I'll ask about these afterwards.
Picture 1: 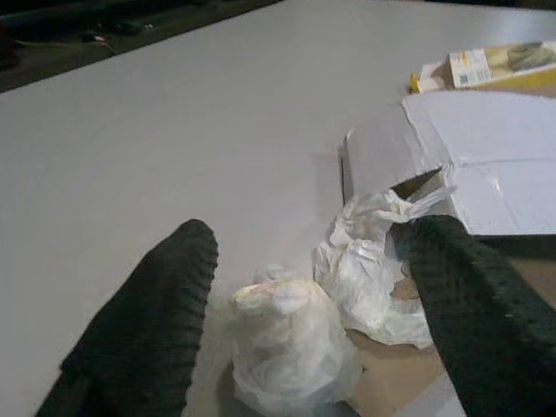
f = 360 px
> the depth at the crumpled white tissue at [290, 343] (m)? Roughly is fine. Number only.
0.13
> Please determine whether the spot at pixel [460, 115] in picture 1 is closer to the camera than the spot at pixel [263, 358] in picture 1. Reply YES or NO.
NO
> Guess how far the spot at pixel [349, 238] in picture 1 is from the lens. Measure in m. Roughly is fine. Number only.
0.21
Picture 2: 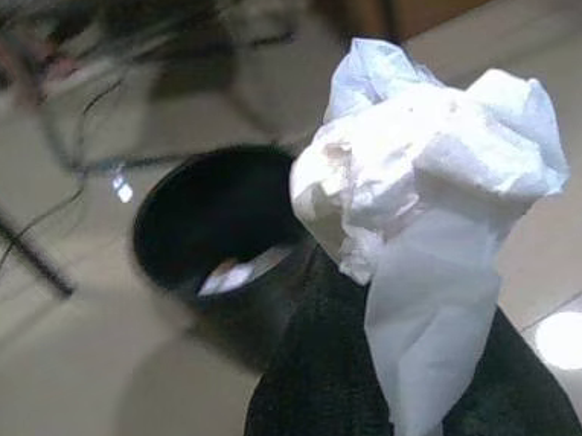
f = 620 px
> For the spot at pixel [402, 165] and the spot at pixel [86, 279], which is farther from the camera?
spot at pixel [86, 279]
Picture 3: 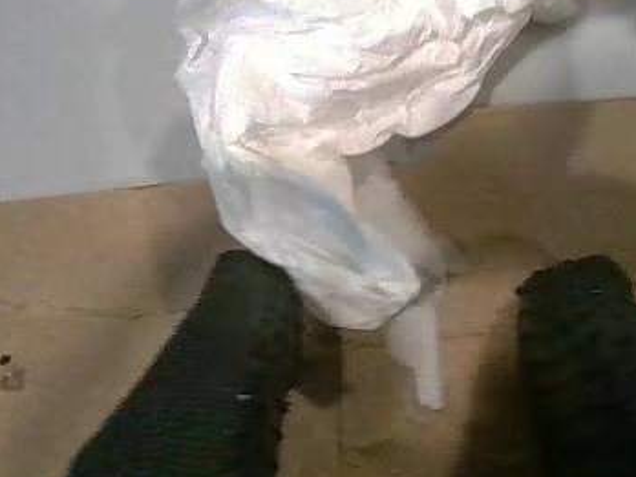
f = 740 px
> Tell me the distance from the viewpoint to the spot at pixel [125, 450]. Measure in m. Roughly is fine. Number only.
0.06
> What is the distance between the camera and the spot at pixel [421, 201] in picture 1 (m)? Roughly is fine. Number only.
0.18
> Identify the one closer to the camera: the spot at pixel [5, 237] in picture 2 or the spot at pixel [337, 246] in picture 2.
spot at pixel [337, 246] in picture 2
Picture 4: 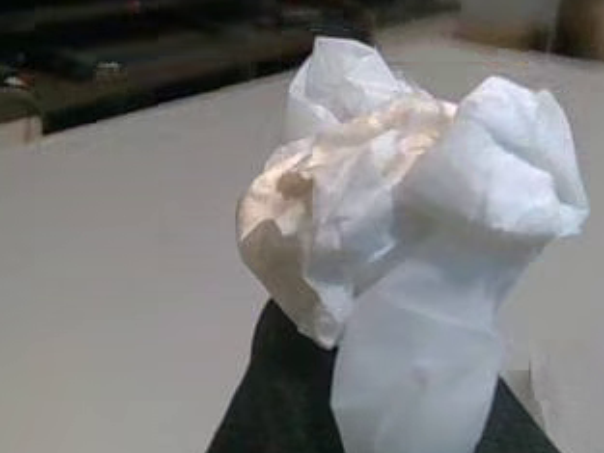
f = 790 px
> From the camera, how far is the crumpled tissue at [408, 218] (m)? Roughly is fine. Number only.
0.07
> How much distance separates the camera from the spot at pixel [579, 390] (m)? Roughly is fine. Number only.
0.28
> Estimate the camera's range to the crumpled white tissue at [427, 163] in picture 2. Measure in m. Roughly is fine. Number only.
0.06
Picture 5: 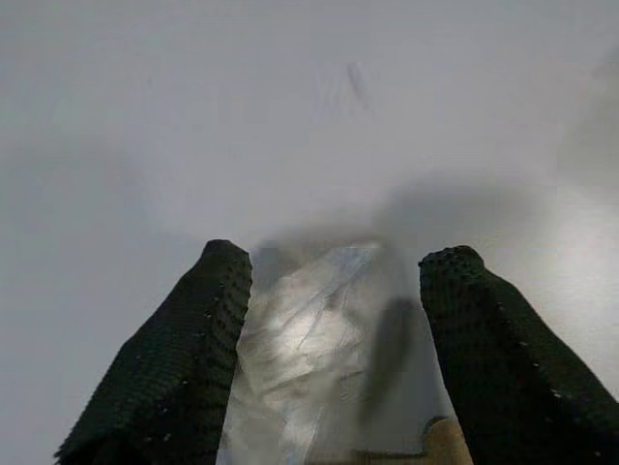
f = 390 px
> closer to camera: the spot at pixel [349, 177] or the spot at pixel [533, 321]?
spot at pixel [533, 321]
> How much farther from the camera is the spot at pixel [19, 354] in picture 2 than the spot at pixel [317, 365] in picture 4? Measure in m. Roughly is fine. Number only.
0.95
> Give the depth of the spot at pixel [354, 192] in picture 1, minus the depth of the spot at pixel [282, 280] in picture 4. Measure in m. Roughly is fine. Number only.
0.17
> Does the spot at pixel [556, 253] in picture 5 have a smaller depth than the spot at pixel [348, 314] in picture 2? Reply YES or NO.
NO
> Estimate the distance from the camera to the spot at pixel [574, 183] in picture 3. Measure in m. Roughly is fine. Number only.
0.11
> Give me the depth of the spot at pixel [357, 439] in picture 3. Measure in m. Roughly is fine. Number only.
0.10
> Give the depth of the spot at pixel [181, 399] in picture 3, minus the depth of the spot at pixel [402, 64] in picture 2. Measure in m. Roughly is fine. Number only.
-0.02
